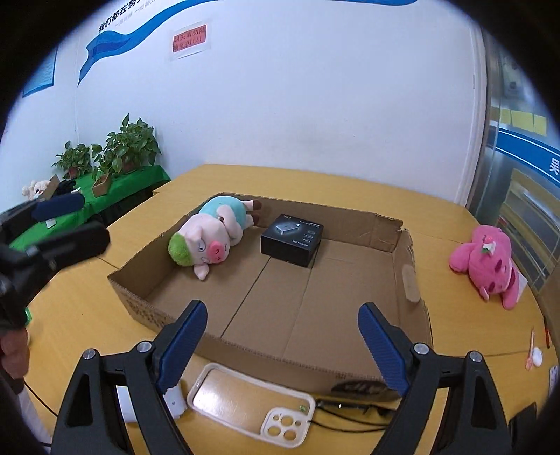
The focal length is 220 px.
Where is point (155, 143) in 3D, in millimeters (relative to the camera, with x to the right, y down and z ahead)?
(-759, -590, 1035)

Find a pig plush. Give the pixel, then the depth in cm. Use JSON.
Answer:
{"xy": [210, 242], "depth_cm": 36.0}

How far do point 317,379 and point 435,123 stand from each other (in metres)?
1.006

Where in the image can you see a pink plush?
(487, 266)

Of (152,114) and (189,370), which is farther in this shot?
(152,114)

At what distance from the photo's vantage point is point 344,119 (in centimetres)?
77.2

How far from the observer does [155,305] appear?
31.9cm

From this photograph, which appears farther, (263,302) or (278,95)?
(278,95)

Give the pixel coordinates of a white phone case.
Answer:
(282,427)

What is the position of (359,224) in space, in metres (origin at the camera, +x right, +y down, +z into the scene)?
(0.170, -0.038, 0.445)

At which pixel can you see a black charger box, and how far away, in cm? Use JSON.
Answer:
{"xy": [292, 243], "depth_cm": 39.9}

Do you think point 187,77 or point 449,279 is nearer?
point 449,279

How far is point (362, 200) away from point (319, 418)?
665 mm

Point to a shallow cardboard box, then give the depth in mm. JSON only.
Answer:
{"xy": [147, 308], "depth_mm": 228}

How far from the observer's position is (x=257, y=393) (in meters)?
0.220

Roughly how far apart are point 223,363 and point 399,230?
41.6 centimetres

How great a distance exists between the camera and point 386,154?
0.800 metres

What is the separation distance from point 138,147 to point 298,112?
33.91 inches

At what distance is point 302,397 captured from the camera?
0.704 ft

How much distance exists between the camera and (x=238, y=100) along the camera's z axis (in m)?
0.836

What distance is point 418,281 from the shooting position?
38.3cm

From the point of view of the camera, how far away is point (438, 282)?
0.375 metres
